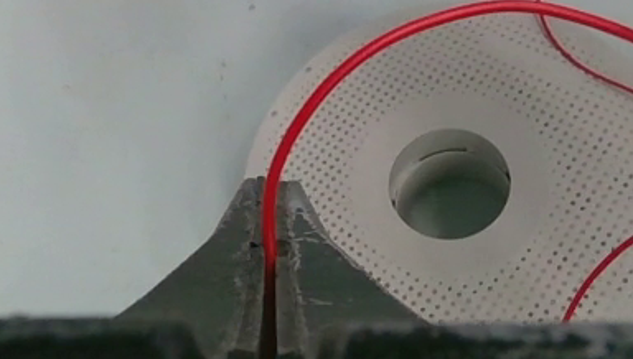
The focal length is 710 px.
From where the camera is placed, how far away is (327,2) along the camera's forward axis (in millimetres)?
467

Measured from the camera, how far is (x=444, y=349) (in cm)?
3.5

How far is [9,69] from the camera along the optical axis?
51.9 centimetres

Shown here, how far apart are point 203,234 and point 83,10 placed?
0.722ft

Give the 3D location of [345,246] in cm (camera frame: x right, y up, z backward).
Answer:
(1.3, -3.0, -32.9)

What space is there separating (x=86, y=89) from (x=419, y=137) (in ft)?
0.864

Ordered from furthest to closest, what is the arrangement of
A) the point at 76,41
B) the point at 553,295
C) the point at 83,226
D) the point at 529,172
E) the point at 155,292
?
the point at 76,41 > the point at 83,226 > the point at 529,172 > the point at 553,295 > the point at 155,292

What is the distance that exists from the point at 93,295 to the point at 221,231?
34.0 cm

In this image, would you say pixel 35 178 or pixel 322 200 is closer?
pixel 322 200

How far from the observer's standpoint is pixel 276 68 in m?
0.457

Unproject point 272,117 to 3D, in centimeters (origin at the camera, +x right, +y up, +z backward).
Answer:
(-2.3, 3.2, -36.5)

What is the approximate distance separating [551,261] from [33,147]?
350mm

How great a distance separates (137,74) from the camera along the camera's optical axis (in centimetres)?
48.4

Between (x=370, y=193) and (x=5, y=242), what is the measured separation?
0.859 ft

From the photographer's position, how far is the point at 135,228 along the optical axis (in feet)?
1.436

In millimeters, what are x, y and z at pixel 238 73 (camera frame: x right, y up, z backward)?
(-52, 71, -463)

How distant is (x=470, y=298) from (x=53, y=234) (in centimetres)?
27.5

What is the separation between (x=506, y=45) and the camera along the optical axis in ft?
1.133

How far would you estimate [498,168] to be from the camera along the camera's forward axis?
14.07 inches

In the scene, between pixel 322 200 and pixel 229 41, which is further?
pixel 229 41

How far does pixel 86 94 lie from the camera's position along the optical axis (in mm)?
490

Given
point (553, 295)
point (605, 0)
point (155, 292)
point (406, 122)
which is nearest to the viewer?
point (155, 292)

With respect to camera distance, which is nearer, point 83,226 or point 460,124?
point 460,124
